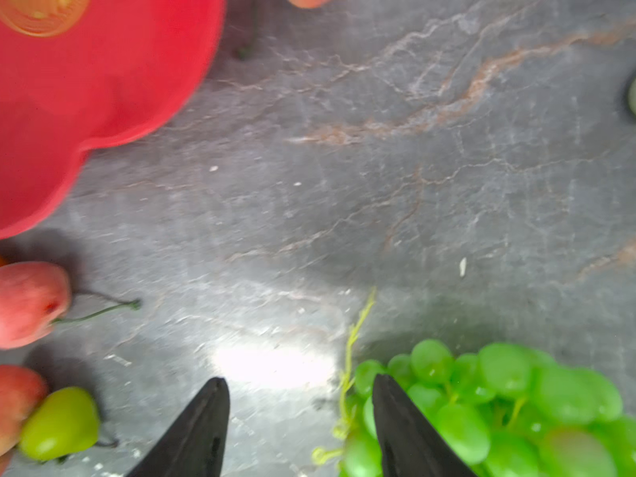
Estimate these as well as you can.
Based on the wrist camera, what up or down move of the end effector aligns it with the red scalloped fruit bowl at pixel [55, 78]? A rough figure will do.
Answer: up 10 centimetres
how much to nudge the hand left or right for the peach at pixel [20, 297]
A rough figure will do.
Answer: left 14 centimetres
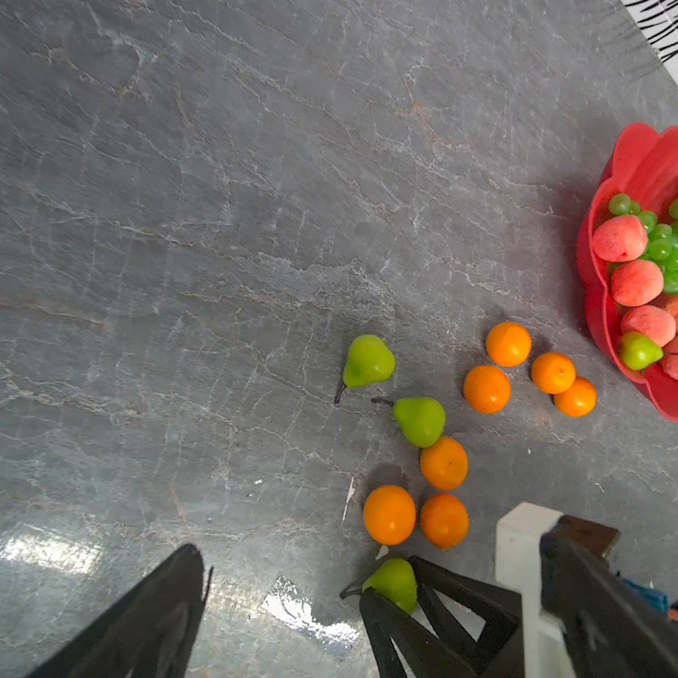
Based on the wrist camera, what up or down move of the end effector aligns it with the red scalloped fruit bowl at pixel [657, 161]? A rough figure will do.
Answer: up 7 centimetres
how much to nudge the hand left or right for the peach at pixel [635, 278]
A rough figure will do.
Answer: right 23 centimetres
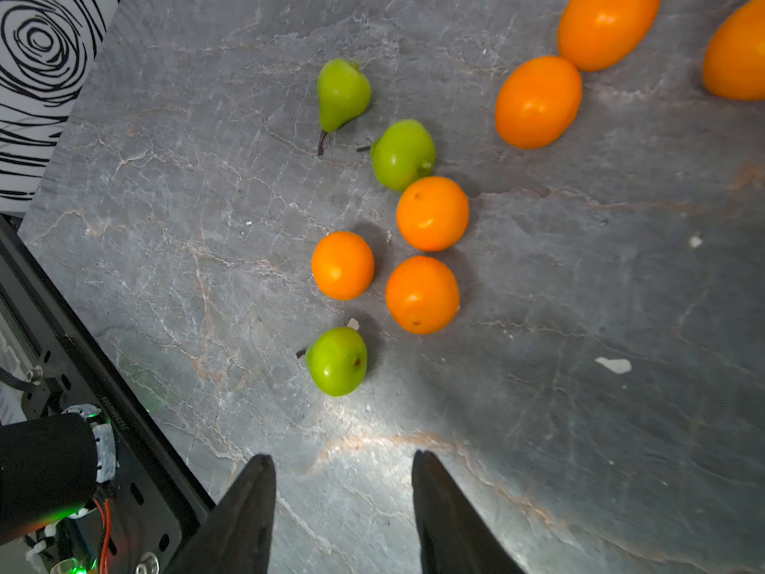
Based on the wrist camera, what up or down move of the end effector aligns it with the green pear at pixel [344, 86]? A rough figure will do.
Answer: up 10 centimetres
